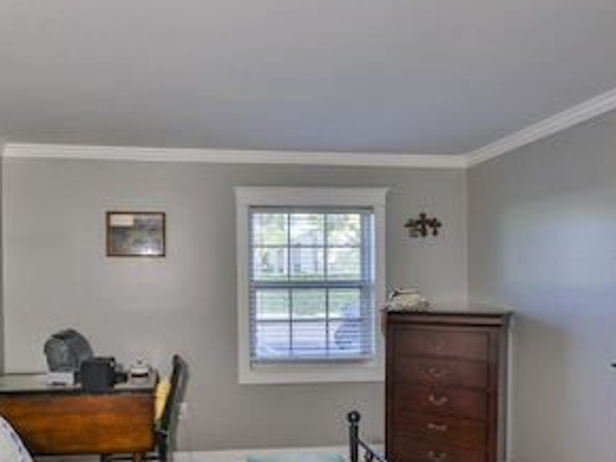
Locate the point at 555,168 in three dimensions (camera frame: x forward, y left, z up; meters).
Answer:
(3.75, -1.50, 0.36)

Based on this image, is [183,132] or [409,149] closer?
[183,132]

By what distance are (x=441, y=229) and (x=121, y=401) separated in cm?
283

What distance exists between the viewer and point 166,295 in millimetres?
3975

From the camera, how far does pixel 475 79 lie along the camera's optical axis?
9.81 ft

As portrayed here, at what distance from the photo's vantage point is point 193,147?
13.3ft

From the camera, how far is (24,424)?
286cm

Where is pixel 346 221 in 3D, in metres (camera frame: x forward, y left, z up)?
(4.44, -0.26, 0.05)

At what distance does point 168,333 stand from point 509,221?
8.48 ft

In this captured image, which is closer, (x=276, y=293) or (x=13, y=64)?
(x=13, y=64)

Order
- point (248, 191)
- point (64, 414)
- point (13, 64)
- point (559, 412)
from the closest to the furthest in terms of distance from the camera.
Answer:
point (13, 64)
point (64, 414)
point (559, 412)
point (248, 191)

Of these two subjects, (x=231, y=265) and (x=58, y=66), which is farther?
(x=231, y=265)

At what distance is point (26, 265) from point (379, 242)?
267 centimetres

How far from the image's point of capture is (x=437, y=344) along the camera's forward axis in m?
3.82

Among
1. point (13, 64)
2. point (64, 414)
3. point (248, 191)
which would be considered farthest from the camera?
point (248, 191)

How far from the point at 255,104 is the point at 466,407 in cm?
236

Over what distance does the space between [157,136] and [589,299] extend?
2840mm

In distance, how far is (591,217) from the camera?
11.2 feet

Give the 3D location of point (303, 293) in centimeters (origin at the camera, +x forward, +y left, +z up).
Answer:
(430, 6, -50)

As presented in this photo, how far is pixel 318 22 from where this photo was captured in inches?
88.7

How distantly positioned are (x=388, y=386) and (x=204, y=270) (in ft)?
5.20

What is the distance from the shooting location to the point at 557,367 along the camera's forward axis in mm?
3602

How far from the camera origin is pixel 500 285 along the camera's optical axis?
4.24m
